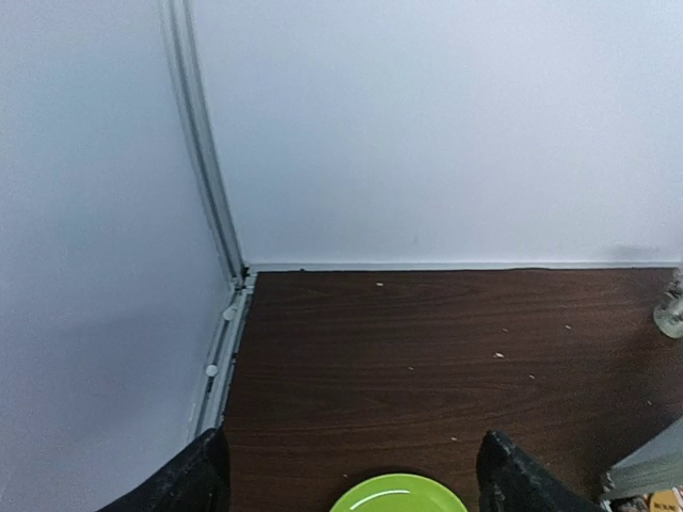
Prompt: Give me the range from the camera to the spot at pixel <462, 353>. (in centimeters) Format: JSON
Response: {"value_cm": 45.7}

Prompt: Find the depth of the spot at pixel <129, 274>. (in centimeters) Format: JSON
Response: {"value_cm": 29.7}

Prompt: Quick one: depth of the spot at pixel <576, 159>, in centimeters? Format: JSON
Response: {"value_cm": 46.5}

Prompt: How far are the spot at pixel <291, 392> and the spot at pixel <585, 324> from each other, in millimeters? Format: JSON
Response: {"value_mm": 449}

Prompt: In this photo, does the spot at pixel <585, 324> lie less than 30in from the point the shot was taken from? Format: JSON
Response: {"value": true}

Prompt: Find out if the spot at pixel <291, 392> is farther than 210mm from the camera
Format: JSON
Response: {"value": true}

